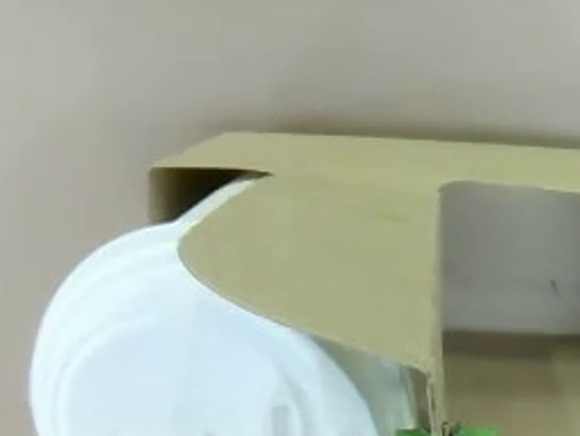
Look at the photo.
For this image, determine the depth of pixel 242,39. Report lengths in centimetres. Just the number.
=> 35.7
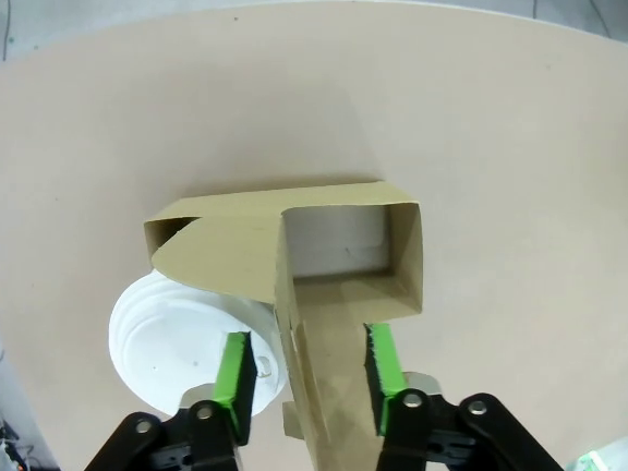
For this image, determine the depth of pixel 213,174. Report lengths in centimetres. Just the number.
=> 32.4
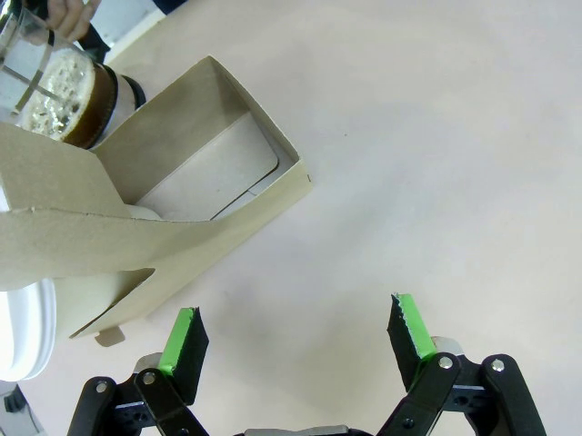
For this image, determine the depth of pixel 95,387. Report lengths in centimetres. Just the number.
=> 8.1
